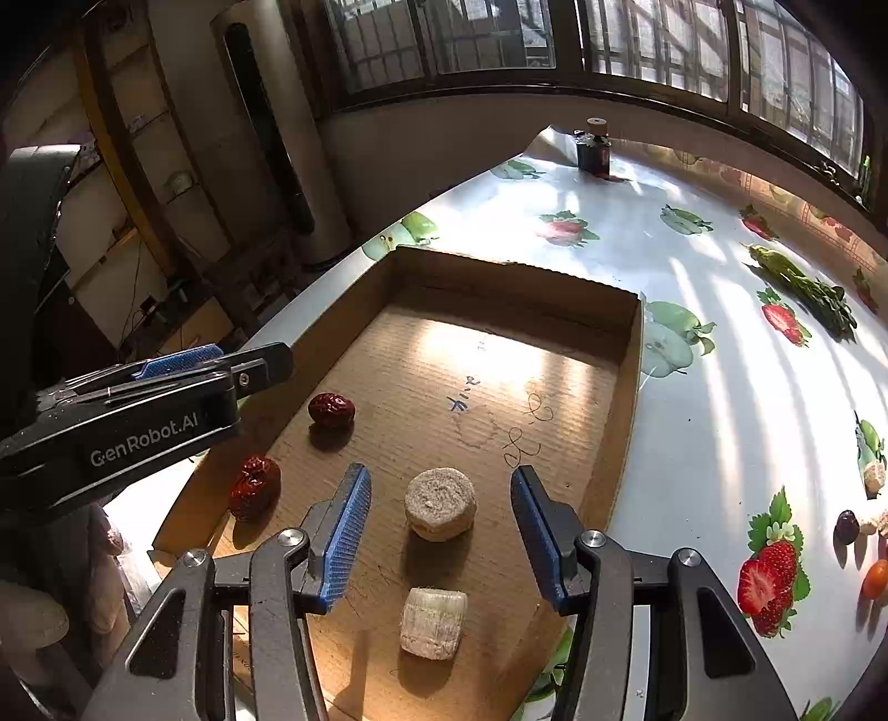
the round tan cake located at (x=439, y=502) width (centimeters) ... 3
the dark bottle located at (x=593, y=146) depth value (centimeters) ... 39
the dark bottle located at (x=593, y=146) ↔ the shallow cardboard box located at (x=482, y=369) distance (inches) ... 18
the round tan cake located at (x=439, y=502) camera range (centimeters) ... 14
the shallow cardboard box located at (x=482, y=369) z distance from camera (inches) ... 9
